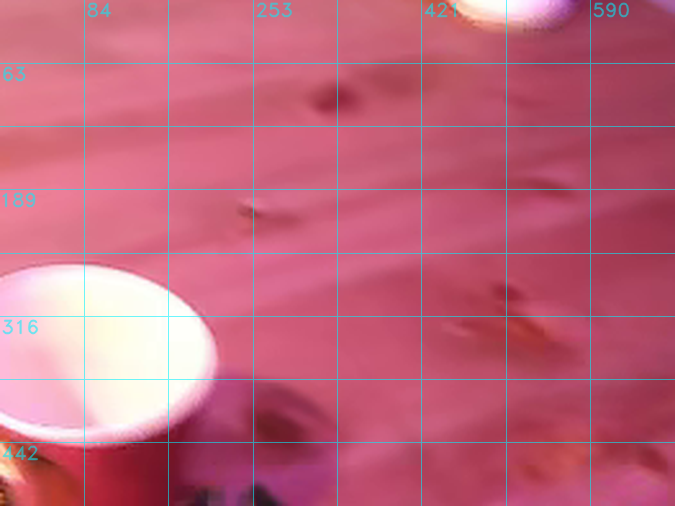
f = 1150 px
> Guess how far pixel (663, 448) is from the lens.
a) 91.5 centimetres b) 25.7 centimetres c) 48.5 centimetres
c
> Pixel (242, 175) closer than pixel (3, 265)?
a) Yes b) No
b
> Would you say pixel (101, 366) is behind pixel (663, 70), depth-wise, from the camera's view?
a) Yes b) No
b
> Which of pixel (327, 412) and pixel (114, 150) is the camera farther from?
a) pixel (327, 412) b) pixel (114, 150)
b
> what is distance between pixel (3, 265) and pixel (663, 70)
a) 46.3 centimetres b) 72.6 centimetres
a
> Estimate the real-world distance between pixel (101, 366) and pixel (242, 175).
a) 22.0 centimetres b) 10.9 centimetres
a
